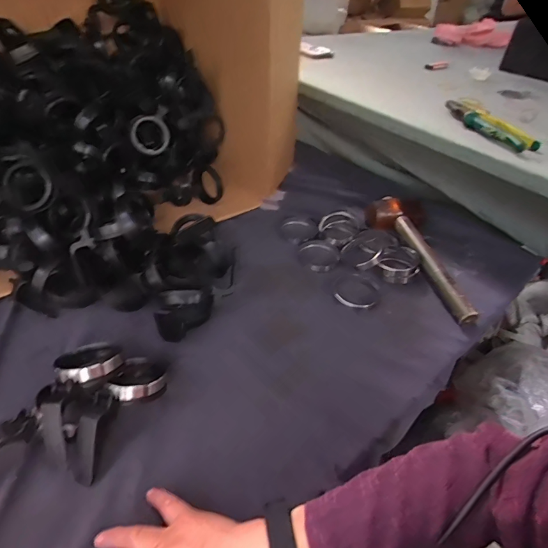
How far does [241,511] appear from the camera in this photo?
14.54 inches

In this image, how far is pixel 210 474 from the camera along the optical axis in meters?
0.395

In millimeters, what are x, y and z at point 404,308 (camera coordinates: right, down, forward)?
(197, 52, 577)

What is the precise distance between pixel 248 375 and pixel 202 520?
170 millimetres

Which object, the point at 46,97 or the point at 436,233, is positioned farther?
the point at 436,233

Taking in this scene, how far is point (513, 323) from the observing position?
842 millimetres

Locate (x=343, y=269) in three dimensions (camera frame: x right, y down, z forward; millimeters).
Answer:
(113, -7, 625)

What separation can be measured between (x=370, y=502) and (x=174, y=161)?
0.612 meters

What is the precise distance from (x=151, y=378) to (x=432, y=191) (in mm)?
687

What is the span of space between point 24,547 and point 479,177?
74.0cm

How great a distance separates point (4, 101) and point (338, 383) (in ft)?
2.061

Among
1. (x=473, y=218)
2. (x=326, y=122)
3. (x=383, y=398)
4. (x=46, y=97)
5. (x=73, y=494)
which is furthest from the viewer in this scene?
(x=326, y=122)

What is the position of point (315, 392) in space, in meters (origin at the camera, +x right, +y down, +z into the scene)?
(0.049, 0.141, 0.461)

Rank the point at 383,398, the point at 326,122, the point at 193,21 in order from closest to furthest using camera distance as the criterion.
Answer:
the point at 383,398 < the point at 193,21 < the point at 326,122

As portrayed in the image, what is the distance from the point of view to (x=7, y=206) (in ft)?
1.769

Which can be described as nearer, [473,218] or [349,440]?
[349,440]

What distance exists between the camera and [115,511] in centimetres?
36.4

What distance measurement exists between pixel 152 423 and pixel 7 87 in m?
0.538

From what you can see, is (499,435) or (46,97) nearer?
(499,435)

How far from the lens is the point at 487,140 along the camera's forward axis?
607 mm

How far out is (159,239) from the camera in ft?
1.883

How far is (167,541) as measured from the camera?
322 millimetres

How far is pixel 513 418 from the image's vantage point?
0.597 metres
